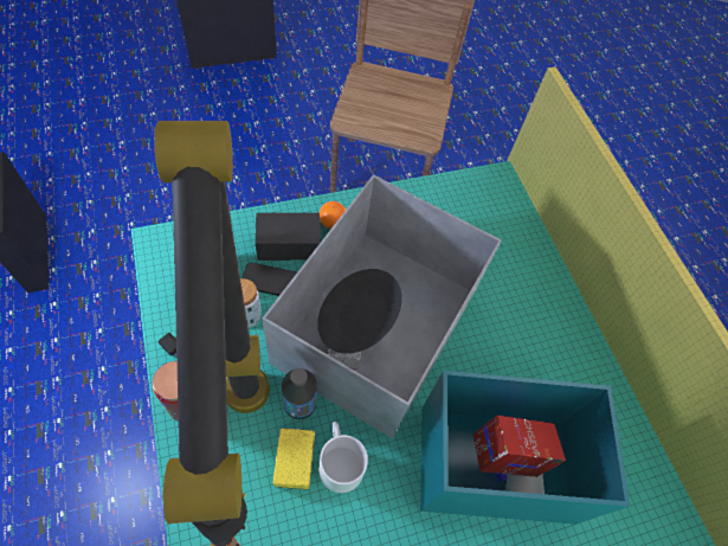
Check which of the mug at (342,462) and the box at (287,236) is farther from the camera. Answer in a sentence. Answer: Of the two, the mug at (342,462) and the box at (287,236), the farther is the box.
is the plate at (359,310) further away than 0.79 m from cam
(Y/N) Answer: Y
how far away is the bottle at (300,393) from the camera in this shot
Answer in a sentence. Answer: The distance from the camera to the bottle at (300,393) is 1.1 m.
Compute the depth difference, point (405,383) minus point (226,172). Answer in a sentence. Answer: Along the optical axis, point (405,383) lies beyond point (226,172) by 0.6 m.
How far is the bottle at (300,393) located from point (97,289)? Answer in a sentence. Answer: The direct distance between the bottle at (300,393) and point (97,289) works out to 1.6 m.
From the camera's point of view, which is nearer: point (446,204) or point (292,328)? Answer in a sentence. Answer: Comparing how far point (446,204) and point (292,328) are from the camera, the nearer is point (292,328).
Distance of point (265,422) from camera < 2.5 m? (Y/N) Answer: Y
